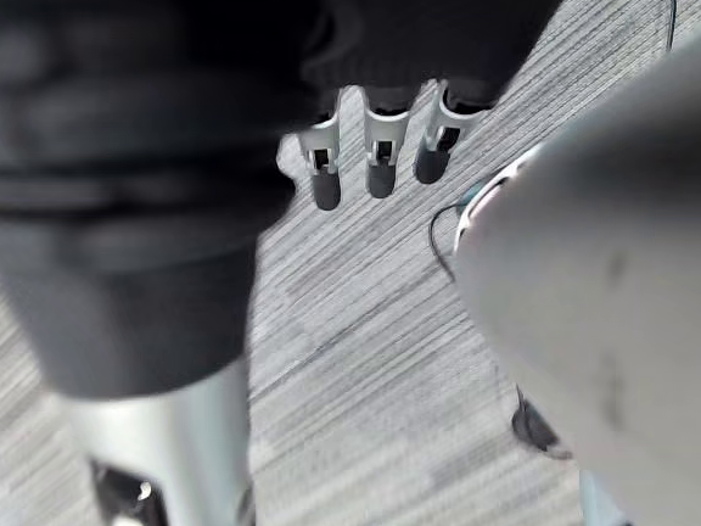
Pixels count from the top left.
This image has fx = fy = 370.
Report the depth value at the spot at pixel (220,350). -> Maybe 7.6 cm.
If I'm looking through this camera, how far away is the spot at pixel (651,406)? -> 7.8 cm, roughly.
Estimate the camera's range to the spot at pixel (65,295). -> Roughly 5.9 cm from the viewpoint.
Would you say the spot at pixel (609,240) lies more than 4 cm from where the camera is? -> Yes
